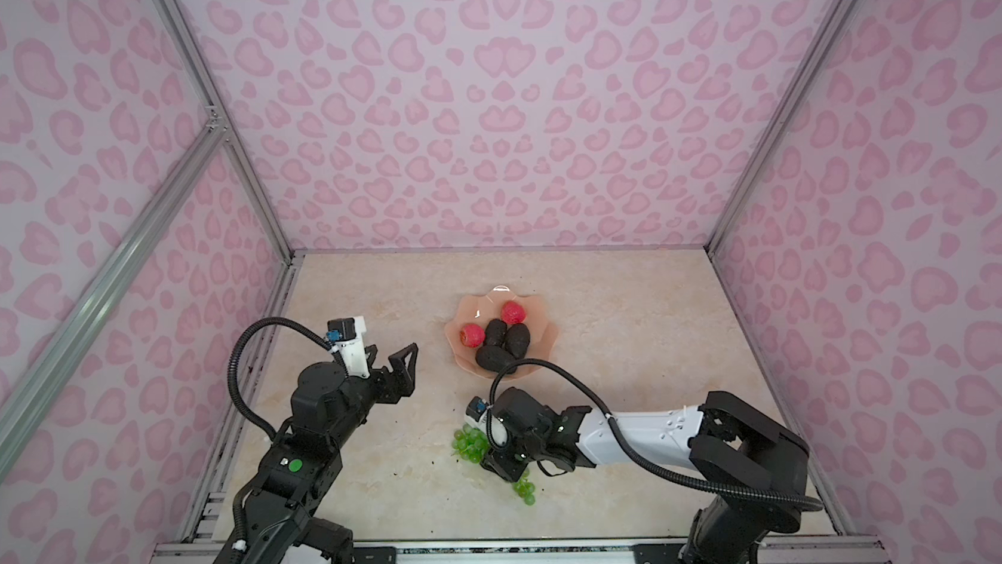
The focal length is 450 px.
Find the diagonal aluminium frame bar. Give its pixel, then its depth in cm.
(33, 402), 52.9 cm
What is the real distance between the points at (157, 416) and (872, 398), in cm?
126.8
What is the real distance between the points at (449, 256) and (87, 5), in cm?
82.7
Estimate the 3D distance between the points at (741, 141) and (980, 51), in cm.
41.9
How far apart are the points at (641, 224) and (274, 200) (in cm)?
96.5
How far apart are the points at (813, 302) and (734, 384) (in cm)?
23.0
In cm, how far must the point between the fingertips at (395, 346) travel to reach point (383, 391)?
10.6
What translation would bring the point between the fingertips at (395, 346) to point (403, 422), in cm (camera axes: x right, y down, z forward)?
-1.3, 17.9, 16.8
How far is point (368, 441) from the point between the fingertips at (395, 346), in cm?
26.1
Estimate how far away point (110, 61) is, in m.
0.693
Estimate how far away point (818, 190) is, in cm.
90.3
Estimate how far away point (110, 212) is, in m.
0.695
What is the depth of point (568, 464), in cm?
63.3
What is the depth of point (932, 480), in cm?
68.8
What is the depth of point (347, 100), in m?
0.949
